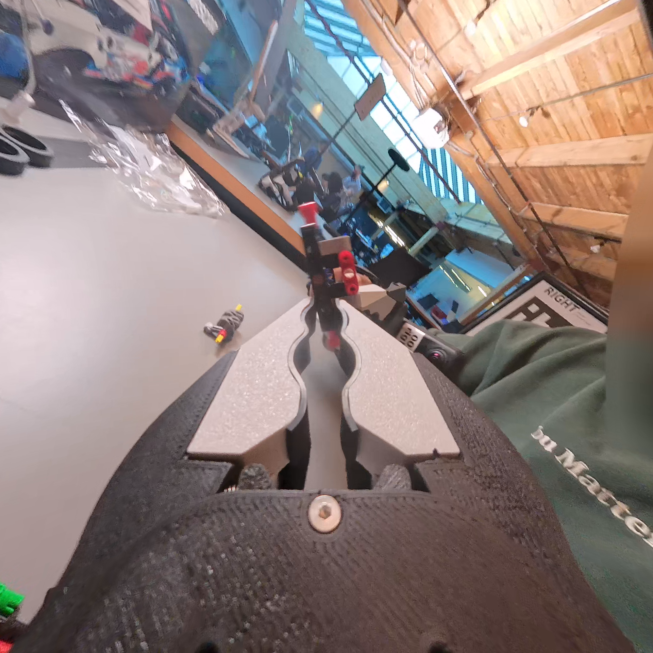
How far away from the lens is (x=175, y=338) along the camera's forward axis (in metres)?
0.242

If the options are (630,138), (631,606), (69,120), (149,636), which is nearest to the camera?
(149,636)

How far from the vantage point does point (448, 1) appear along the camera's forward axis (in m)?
3.323

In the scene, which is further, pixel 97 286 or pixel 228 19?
pixel 228 19

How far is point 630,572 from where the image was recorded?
0.693ft

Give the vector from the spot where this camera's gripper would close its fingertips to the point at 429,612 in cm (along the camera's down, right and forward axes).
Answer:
(5.6, 1.5, -11.3)

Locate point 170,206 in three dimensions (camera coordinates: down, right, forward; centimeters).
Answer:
(-18.3, -23.7, 41.7)

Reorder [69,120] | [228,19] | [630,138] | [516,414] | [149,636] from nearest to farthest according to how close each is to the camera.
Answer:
[149,636]
[516,414]
[69,120]
[228,19]
[630,138]

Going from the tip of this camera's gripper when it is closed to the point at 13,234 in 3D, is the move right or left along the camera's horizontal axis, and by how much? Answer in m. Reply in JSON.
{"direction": "left", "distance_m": 0.231}

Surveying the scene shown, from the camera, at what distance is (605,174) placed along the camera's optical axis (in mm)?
3390

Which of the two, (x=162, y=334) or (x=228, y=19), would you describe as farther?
(x=228, y=19)

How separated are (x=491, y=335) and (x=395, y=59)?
5.635 metres

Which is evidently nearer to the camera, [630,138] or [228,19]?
[228,19]

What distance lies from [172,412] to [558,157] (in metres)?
5.109

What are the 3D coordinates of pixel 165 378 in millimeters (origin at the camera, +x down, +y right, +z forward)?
(39, -122, 207)

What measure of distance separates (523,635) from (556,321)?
2.986 feet

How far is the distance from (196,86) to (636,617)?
57.43 inches

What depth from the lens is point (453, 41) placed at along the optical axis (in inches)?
146.58

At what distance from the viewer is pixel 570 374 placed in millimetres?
344

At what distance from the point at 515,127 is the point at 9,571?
5731 millimetres

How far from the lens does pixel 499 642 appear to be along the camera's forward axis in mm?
37

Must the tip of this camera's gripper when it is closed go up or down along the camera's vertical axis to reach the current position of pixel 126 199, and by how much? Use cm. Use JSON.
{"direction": "up", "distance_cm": 14.7}

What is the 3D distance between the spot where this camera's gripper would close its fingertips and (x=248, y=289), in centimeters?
28.9

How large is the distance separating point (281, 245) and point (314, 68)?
18.821 feet

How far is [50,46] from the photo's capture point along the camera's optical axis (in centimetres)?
31.3

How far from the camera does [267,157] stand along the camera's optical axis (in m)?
1.932

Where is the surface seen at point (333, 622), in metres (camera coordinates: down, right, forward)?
(0.042, 0.001, 0.039)
